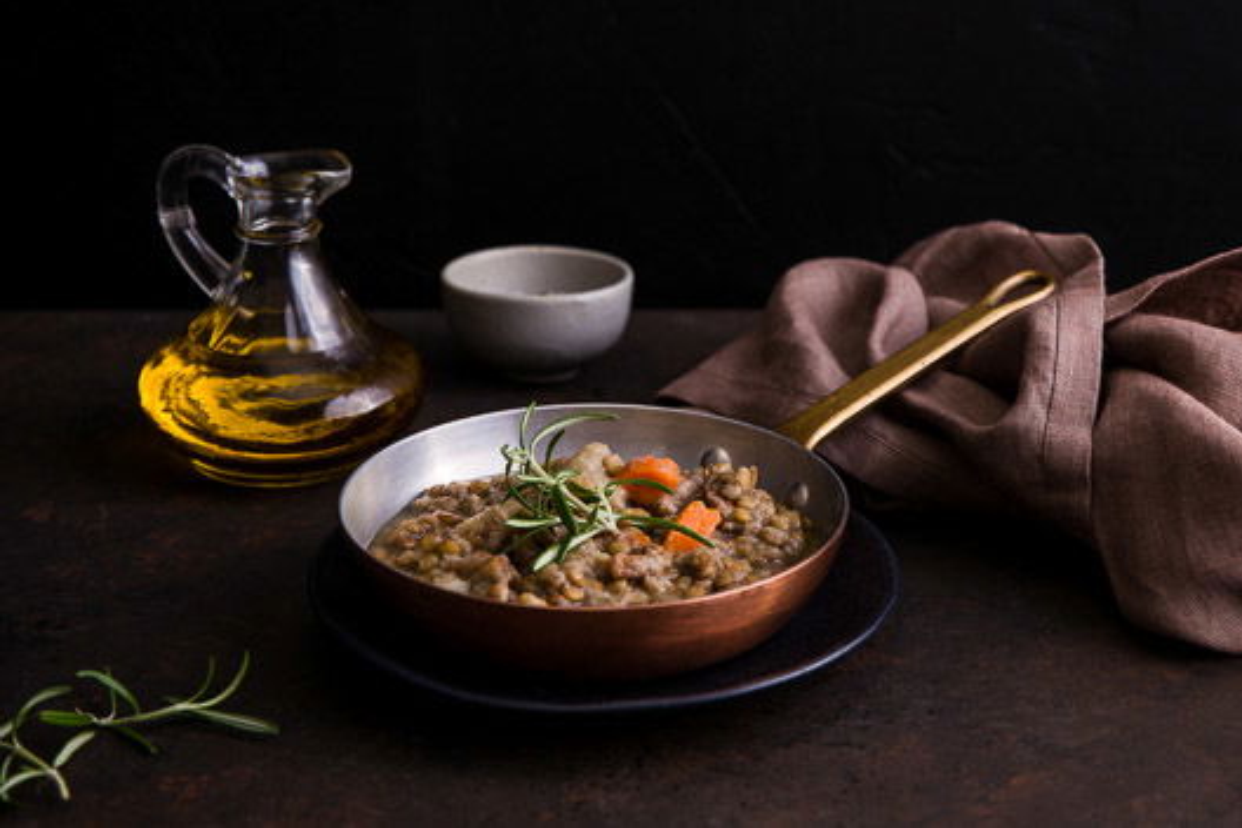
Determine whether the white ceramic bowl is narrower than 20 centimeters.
yes

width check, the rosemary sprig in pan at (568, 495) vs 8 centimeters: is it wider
no

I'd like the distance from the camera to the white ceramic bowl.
108.5 centimeters.

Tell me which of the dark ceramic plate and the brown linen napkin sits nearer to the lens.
I'd say the dark ceramic plate.

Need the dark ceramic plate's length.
I make the dark ceramic plate about 17.4 centimeters.

